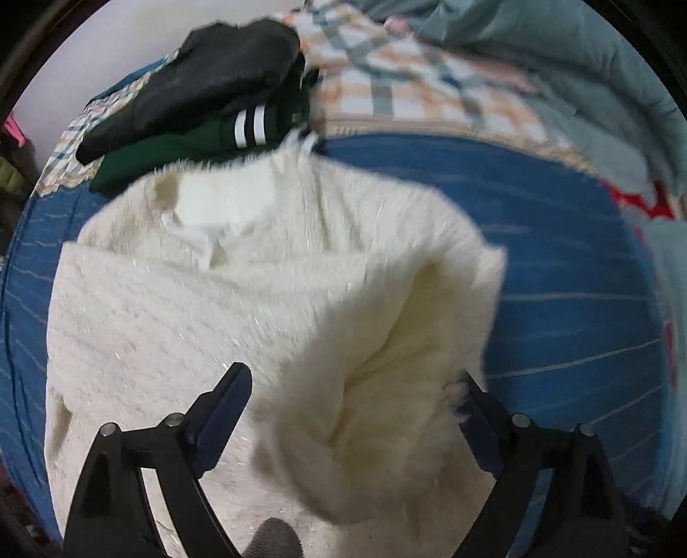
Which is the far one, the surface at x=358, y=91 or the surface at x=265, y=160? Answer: The surface at x=358, y=91.
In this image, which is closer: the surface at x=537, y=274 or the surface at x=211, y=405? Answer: The surface at x=211, y=405.
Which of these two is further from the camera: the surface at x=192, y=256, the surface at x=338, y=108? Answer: The surface at x=338, y=108.
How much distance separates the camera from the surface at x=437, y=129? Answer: 9.3 inches.
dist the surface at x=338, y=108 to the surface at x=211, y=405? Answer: 11.7 inches.
